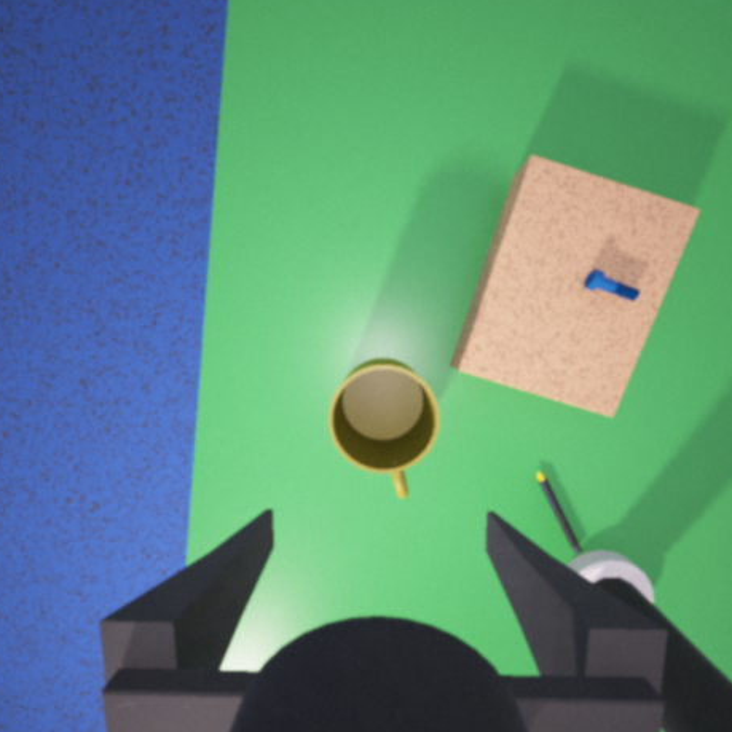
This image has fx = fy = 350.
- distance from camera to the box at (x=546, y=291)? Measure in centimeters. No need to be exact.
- about 29 centimeters
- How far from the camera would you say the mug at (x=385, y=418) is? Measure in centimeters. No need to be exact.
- about 34 centimeters
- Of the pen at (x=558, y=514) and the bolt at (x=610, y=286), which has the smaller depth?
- the bolt
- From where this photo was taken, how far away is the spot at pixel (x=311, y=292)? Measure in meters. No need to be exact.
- about 0.34 meters
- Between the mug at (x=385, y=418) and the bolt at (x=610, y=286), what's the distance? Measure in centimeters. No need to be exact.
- about 22 centimeters
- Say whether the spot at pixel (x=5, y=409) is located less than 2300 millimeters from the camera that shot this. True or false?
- true
